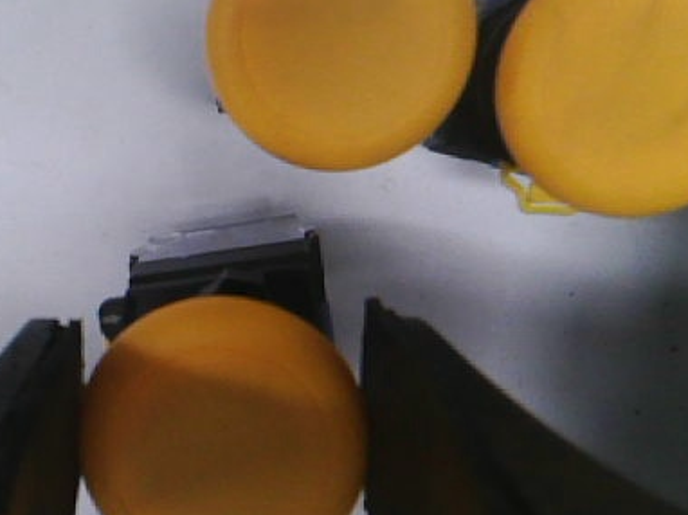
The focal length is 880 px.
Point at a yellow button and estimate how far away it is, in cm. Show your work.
Pixel: (344, 4)
Edges: (209, 33), (474, 33)
Size in pixels = 474 − 209 = 265 px
Real size ≈ 3.7 cm
Depth = focal length × real size ÷ size in pixels = 880 × 3.7 ÷ 265 = 12.3 cm
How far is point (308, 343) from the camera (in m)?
0.120
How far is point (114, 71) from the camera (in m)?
0.200
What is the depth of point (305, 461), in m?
0.116
